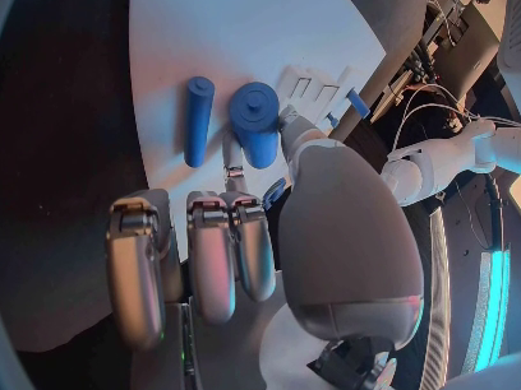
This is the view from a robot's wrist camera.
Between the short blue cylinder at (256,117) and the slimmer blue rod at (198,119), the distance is 4 cm.
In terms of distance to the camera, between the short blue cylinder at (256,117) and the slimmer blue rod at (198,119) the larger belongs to the short blue cylinder.
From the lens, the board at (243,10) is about 7 cm away.
